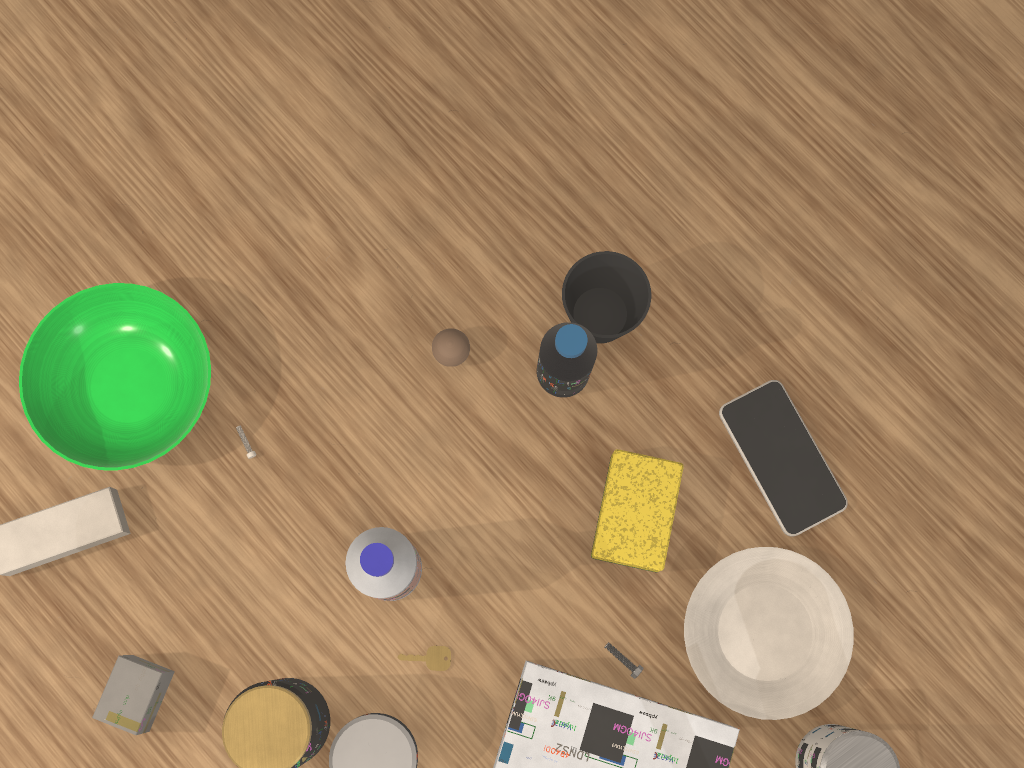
By my estimate, the plate @ <768, 633> is 1.34 meters from the camera.
By my estimate, the point at <142, 178> is 1.43 meters from the camera.
By my estimate, the cup @ <606, 295> is 1.41 meters from the camera.
By my estimate, the bottle @ <383, 564> is 1.20 meters from the camera.
By my estimate, the bowl @ <115, 376> is 1.38 meters from the camera.
By my estimate, the point at <641, 282> is 1.34 meters from the camera.
From the viewpoint of this photo, the point at <665, 504> is 1.33 meters away.
The distance from the camera to the point at <356, 610> comes out to 1.34 meters.
